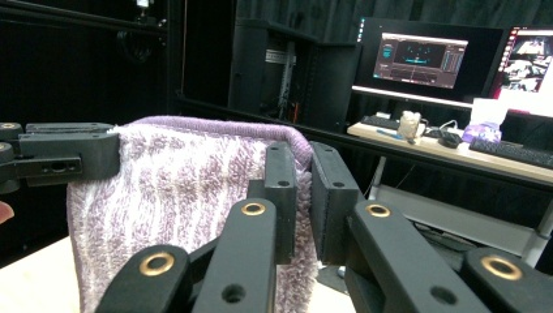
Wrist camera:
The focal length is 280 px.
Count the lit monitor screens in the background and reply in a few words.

Two monitor screens

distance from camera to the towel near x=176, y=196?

0.139 metres

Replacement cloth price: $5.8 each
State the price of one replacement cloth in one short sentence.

One replacement cloth costs $5.8.

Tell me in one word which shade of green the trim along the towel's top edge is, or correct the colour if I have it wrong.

Purple

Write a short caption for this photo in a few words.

Black grippers holding a fuzzy cloth

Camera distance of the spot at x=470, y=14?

1.566 metres

